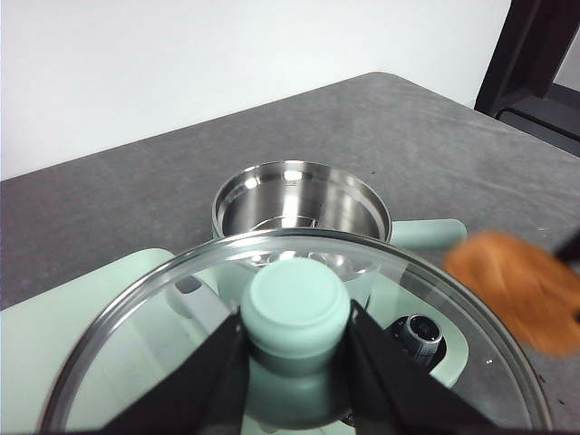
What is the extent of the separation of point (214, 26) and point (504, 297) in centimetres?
59.1

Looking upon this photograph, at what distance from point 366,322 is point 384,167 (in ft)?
1.99

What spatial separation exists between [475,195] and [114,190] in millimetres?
538

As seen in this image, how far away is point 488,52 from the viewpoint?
138.1 cm

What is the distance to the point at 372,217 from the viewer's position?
1.245ft

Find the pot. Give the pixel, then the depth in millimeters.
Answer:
[301, 200], 426 millimeters

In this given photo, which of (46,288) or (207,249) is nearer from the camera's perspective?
(207,249)

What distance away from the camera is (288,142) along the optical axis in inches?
28.15

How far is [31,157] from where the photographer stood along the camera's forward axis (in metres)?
0.57

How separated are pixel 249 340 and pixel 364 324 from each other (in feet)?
0.10

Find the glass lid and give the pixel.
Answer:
[299,313]

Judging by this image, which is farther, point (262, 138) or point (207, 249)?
point (262, 138)

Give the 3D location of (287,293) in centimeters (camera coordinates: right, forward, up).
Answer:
(-0.2, 10.5, -1.9)

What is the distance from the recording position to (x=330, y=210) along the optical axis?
420 millimetres

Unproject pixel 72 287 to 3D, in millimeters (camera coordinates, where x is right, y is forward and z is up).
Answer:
(-189, 350, -59)

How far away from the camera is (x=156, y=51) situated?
2.010 feet

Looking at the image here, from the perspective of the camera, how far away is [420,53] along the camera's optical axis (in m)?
1.10

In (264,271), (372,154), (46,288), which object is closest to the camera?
(264,271)

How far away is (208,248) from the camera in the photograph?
0.17 meters
